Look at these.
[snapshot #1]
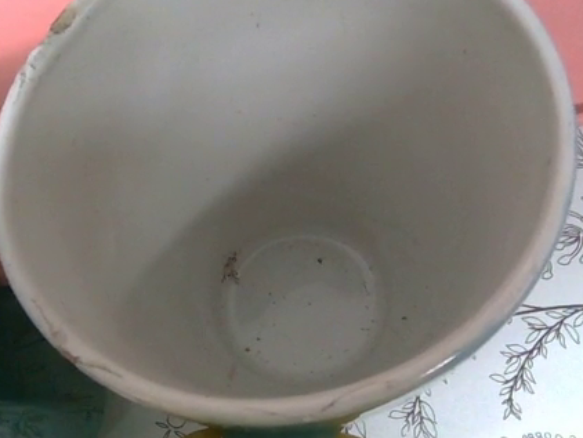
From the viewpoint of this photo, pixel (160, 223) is 12.2 centimetres away.
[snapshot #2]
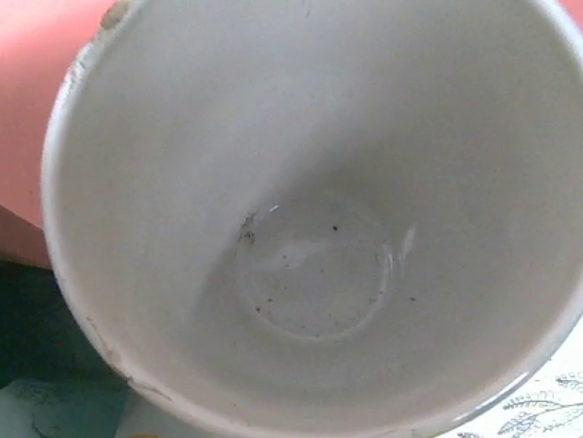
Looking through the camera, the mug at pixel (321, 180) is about 14.3 centimetres away.
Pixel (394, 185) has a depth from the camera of 12.7 centimetres.
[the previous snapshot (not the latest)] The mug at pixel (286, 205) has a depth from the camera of 14.9 centimetres.
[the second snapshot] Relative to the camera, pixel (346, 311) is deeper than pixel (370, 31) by 4.4 centimetres.
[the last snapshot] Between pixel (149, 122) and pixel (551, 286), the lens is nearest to pixel (551, 286).
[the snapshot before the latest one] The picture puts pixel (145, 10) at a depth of 9.5 centimetres.
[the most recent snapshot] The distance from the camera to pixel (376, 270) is 14.2 centimetres.
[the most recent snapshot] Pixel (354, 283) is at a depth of 14.2 centimetres.
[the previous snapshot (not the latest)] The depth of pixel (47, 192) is 8.7 centimetres.
